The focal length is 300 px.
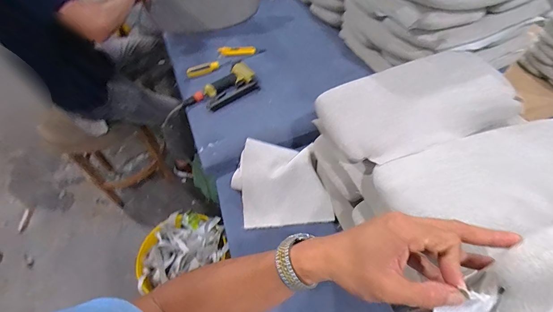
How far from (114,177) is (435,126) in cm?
200.5

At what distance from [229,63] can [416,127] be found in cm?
69.6

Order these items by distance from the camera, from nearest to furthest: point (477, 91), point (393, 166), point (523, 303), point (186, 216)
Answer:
point (523, 303) → point (393, 166) → point (477, 91) → point (186, 216)

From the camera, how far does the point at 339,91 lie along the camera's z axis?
67.6 centimetres

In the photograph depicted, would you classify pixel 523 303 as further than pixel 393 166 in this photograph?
No

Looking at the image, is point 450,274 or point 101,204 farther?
point 101,204

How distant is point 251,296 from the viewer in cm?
31.7

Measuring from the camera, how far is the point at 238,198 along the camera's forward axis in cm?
80.4

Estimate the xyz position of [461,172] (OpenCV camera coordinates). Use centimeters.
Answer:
(33.6, 3.0, 54.7)

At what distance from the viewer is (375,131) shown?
62.8 centimetres

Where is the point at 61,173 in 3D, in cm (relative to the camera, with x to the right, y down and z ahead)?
(-143.0, 11.7, 200.0)

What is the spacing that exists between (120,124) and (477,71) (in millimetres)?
1301

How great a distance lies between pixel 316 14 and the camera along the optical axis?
4.063ft

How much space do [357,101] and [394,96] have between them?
0.09 m

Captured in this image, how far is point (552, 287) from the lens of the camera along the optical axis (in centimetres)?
23.4

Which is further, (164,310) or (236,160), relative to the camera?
(236,160)

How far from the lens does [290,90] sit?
98.5cm

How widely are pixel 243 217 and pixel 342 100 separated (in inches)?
14.65

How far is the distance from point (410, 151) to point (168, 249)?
3.154 ft

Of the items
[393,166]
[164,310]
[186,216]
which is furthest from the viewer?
[186,216]

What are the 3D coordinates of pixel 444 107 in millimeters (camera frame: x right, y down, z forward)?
(363, -105, 652)

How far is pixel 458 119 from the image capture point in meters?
0.64

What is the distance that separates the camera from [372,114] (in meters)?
0.65
